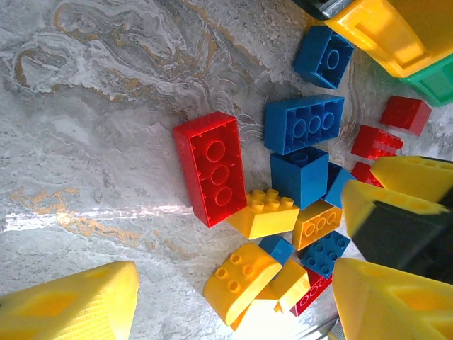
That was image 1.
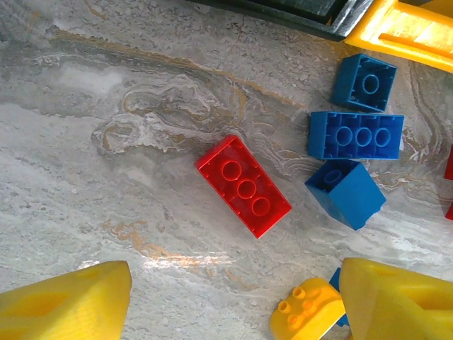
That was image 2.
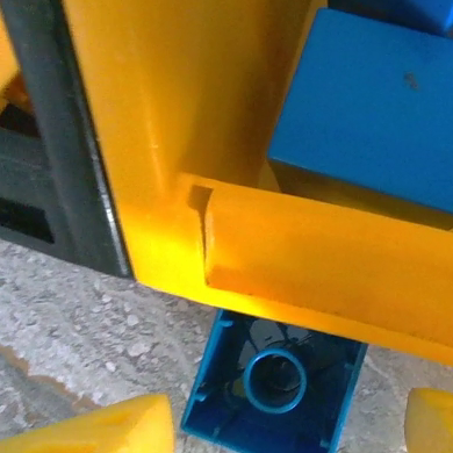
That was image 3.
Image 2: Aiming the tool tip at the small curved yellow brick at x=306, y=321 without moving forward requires 0.05 m right and 0.11 m down.
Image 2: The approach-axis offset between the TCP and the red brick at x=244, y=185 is 0.09 m.
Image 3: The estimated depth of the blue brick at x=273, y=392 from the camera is 0.10 m.
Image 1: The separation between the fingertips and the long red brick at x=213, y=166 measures 0.08 m.
